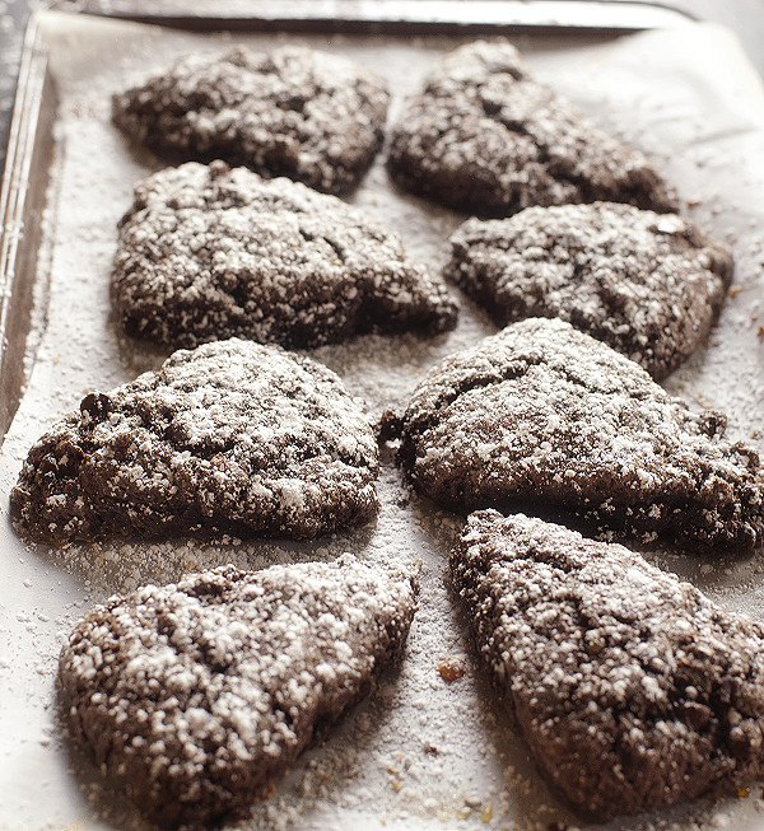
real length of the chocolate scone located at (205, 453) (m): 0.105
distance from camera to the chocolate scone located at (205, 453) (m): 0.412
